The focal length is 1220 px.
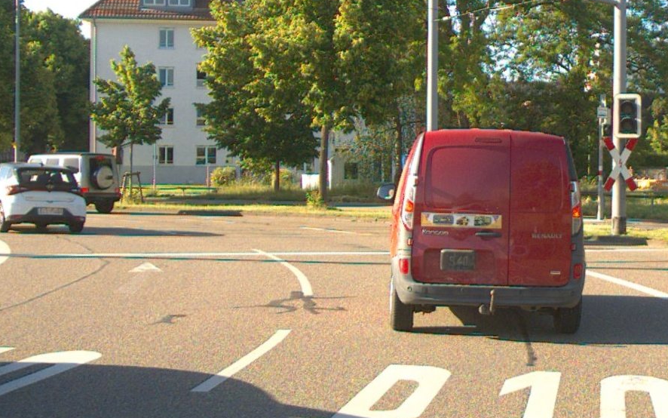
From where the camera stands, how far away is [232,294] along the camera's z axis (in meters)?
14.0

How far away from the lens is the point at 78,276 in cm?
1606

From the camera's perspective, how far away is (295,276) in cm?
1641

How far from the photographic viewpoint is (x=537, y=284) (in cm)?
1017

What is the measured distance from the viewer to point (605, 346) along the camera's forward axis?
10.2m

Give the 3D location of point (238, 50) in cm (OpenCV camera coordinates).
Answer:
(-334, -530, 4331)

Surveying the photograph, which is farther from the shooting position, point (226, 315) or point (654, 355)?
point (226, 315)

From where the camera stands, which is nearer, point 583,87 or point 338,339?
point 338,339

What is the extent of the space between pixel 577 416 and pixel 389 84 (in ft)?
112

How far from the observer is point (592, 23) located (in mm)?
53833

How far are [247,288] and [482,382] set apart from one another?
6564mm

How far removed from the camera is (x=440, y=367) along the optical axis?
9.08m

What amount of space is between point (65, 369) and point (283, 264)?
9663mm

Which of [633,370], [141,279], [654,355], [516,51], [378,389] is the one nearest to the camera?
[378,389]

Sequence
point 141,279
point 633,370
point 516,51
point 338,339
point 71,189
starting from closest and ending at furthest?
point 633,370 → point 338,339 → point 141,279 → point 71,189 → point 516,51

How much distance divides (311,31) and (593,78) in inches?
719

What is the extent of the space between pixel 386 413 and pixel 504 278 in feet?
10.0

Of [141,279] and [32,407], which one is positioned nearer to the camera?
[32,407]

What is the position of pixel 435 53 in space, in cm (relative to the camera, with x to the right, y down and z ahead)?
(363, -534, 4366)

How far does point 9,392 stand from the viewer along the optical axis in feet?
26.4

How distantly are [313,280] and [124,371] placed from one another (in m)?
7.19

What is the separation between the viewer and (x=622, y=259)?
20128 mm

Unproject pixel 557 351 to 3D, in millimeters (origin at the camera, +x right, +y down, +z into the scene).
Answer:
(1818, 1109, 9861)
